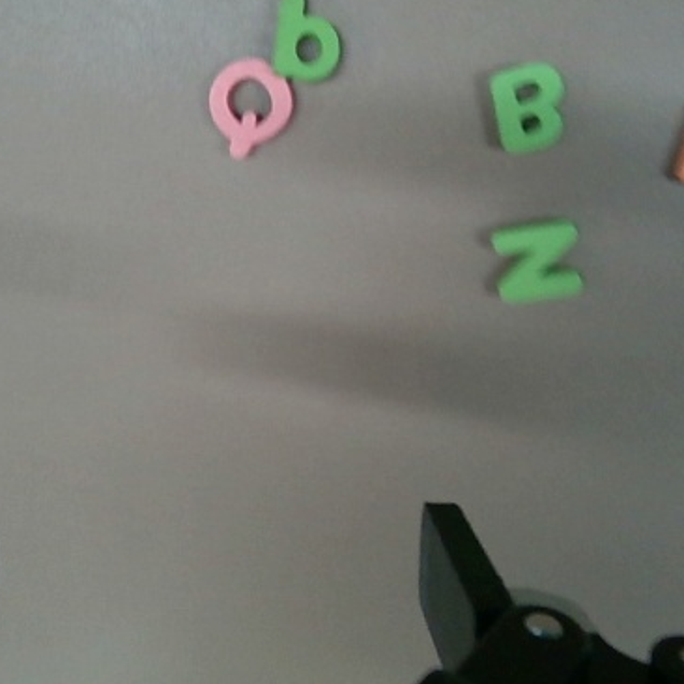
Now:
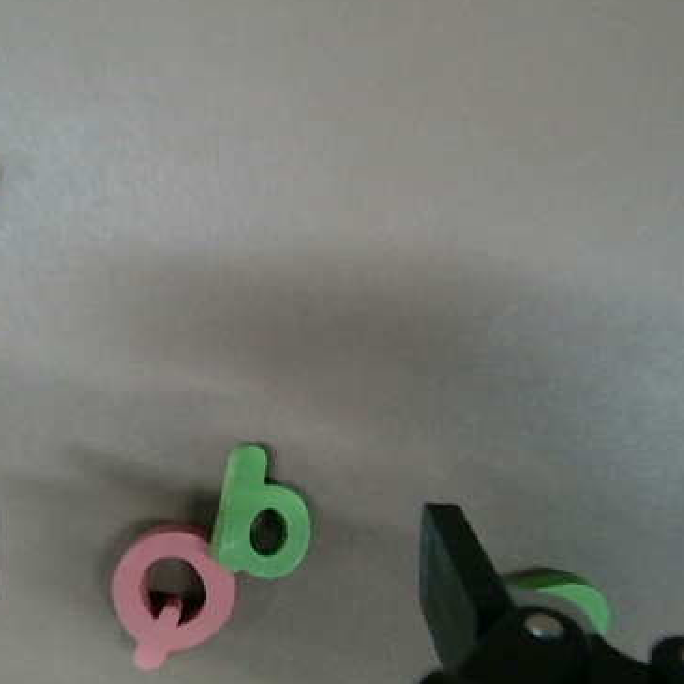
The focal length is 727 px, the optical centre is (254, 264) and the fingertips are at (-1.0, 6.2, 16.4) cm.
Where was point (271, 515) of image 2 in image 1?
[310, 36]
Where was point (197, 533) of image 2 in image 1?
[261, 59]
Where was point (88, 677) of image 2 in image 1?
[202, 173]
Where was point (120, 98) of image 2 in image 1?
out of view
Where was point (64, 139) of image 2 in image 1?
out of view
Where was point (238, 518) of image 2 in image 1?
[287, 39]
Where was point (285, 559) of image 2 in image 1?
[322, 66]
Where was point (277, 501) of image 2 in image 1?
[313, 27]
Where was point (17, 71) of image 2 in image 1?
out of view
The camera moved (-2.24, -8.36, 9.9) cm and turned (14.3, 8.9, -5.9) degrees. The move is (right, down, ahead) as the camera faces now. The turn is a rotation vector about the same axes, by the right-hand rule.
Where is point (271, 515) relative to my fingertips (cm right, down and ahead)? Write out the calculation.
Same point in image 1: (310, 36)
Lens distortion: small
With the camera's turn undone = (310, 36) rotated by (-14.3, -8.9, 5.9) degrees = (209, 226)
Disparity in y = 226 - 515 = -289 px
Pixels from centre = 226 - 264 = -38 px
Depth = (focal length · move down - pixels from centre · move ahead) / disparity = (727 · (-8.36) - (-38) · 9.9) / (-289) = (-6077.72 - (-376.2)) / (-289) = -5701.52 / (-289) = 19.7 cm
Right of the camera = (x - centre x) · depth / focal length = (271 - 254) · 19.7 / 727 = 0.5 cm
Down from the camera = (y - centre y) · depth / focal length = (515 - 264) · 19.7 / 727 = 6.8 cm
Offset = (right, down, depth) - fingertips = (0.5, 6.8, 19.7) - (-1.0, 6.2, 16.4) = (1.5, 0.6, 3.3) cm
Between the fingers? no
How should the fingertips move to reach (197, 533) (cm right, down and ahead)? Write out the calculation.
Same point in image 1: (261, 59)
Lens distortion: small
With the camera's turn undone = (261, 59) rotated by (-14.3, -8.9, 5.9) degrees = (160, 241)
Disparity in y = 241 - 533 = -292 px
Pixels from centre = 241 - 264 = -23 px
Depth = (focal length · move down - pixels from centre · move ahead) / disparity = (727 · (-8.36) - (-23) · 9.9) / (-292) = (-6077.72 - (-227.7)) / (-292) = -5850.02 / (-292) = 20.0 cm
Right of the camera = (x - centre x) · depth / focal length = (197 - 254) · 20.0 / 727 = -1.6 cm
Down from the camera = (y - centre y) · depth / focal length = (533 - 264) · 20.0 / 727 = 7.4 cm
Offset = (right, down, depth) - fingertips = (-1.6, 7.4, 20.0) - (-1.0, 6.2, 16.4) = (-0.6, 1.2, 3.6) cm
Between the fingers? no
